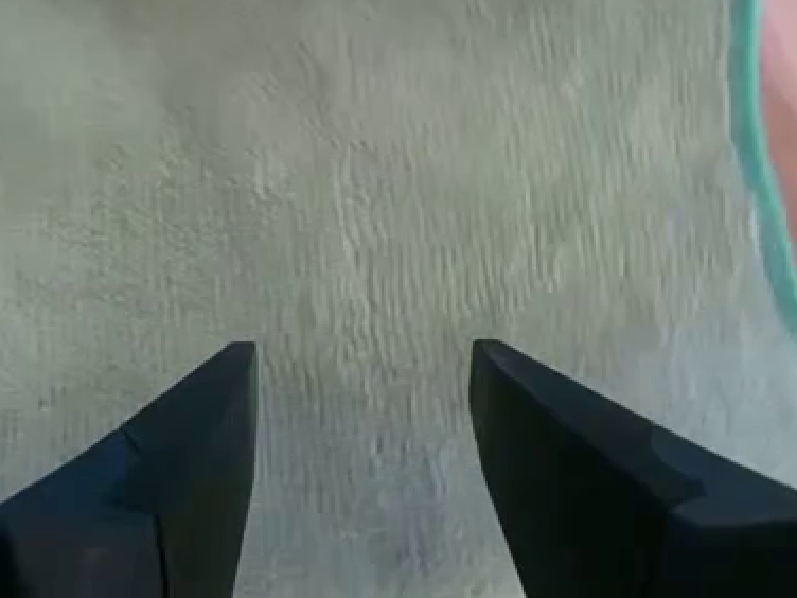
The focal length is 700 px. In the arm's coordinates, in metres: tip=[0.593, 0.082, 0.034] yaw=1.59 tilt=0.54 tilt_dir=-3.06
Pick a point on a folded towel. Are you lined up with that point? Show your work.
Folded towel: pixel (357, 232)
Where the gripper would land: (363, 372)
Gap right in the image: about 0.000 m
Gap up in the image: about 0.028 m
Image right, in the arm's axes = (cos(yaw), sin(yaw)) = (cos(1.59), sin(1.59)) = (-0.019, 1.000)
Image up, in the arm's axes = (-sin(yaw), cos(yaw)) = (-1.000, -0.019)
Move = gap right * image right + gap up * image up = 0.000 * (-0.019, 1.000) + 0.028 * (-1.000, -0.019) = (-0.028, -0.001) m
Goal = tip + move = (0.593, 0.082) + (-0.028, -0.001) = (0.565, 0.081) m
Distance to move = sqrt((-0.028)^2 + (-0.001)^2) = 0.028 m
Lined up (within 0.02 m)? 0.028 >= 0.02, so no
